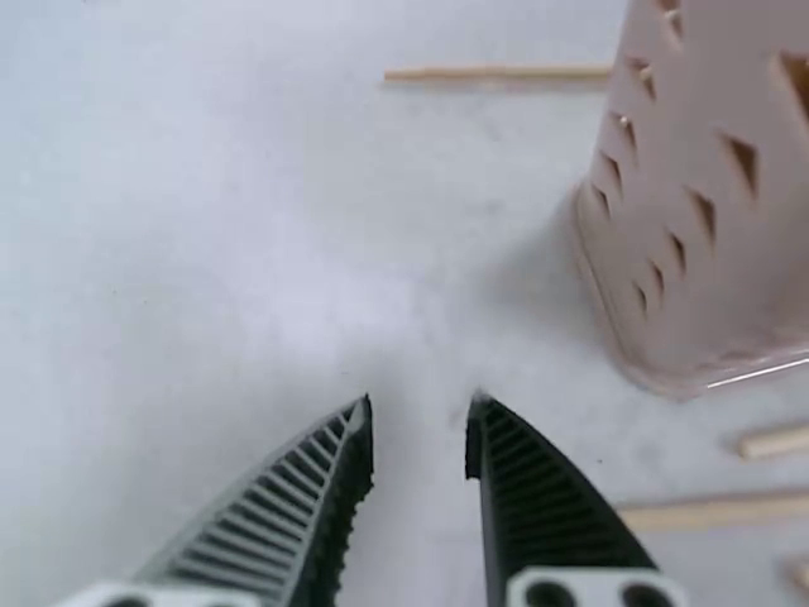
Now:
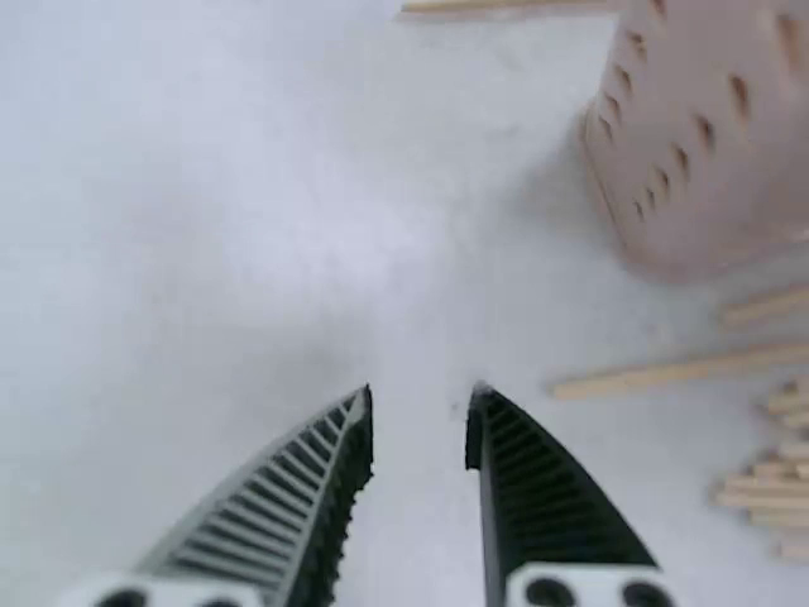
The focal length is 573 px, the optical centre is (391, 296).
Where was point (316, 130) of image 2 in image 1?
[282, 191]
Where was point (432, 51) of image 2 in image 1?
[415, 118]
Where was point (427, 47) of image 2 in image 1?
[410, 114]
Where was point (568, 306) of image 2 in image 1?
[553, 408]
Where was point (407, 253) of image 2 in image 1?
[371, 332]
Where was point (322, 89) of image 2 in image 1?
[294, 148]
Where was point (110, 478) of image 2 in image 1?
out of view
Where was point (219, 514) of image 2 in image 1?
on the gripper
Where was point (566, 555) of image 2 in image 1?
on the gripper
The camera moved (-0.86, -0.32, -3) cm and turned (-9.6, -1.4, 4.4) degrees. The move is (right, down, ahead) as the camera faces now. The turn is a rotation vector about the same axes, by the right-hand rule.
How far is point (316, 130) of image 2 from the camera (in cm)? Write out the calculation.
In image 1: (282, 191)
Lens distortion: small
With the camera's turn undone = (282, 191) rotated by (9.6, 1.4, -4.4) degrees = (280, 97)
Parallax in x = 280 - 316 = -36 px
Pixels from centre = 280 - 391 = -111 px
Depth = (focal length * move right - pixels from centre * move ahead) / parallax = (573 * (-0.86) - (-111) * (-3)) / (-36) = (-492.78 - 333) / (-36) = -825.78 / (-36) = 22.9 cm
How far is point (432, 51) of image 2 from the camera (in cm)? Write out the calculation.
In image 1: (415, 118)
Lens distortion: small
With the camera's turn undone = (415, 118) rotated by (9.6, 1.4, -4.4) degrees = (413, 4)
Parallax in y = 4 - 51 = -47 px
Pixels from centre = 4 - 296 = -292 px
Depth = (focal length * move down - pixels from centre * move ahead) / parallax = (573 * (-0.32) - (-292) * (-3)) / (-47) = (-183.36 - 876) / (-47) = -1059.36 / (-47) = 22.5 cm
